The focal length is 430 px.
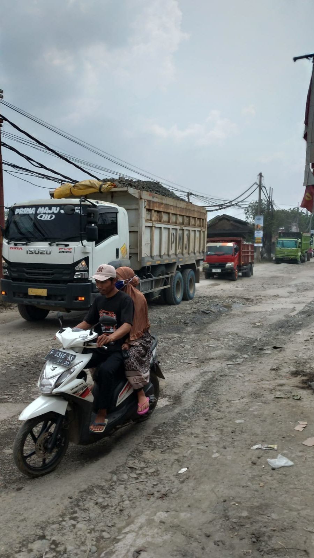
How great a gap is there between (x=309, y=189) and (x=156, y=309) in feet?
19.0

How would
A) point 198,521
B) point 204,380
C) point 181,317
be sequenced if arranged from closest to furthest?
point 198,521, point 204,380, point 181,317

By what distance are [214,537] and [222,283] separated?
16720mm

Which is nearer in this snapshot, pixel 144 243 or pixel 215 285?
pixel 144 243

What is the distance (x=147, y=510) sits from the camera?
9.40ft

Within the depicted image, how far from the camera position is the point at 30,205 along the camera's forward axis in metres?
8.31

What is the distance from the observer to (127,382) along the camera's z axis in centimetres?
384

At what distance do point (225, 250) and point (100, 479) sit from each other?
17553 millimetres

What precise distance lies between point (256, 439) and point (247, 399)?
1037 mm

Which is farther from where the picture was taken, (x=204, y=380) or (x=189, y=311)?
(x=189, y=311)

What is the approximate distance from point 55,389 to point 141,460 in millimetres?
1019

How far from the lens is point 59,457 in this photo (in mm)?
3389

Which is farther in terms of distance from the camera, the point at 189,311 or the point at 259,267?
the point at 259,267

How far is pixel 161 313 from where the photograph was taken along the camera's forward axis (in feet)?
34.9

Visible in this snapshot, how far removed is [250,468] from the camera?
3.36m

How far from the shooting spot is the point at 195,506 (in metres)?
2.89

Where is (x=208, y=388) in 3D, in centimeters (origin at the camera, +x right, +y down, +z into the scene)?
(64, 136, 534)

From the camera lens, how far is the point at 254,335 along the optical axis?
8.22 metres

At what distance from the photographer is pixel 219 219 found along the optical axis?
37469 mm

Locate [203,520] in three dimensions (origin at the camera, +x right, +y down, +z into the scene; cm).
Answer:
(29, 154, 273)

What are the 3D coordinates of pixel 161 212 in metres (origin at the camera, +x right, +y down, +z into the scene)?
(0.11, -1.69, 10.91)

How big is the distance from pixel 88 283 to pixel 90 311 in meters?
4.07

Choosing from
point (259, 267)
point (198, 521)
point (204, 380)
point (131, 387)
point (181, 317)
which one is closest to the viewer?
point (198, 521)
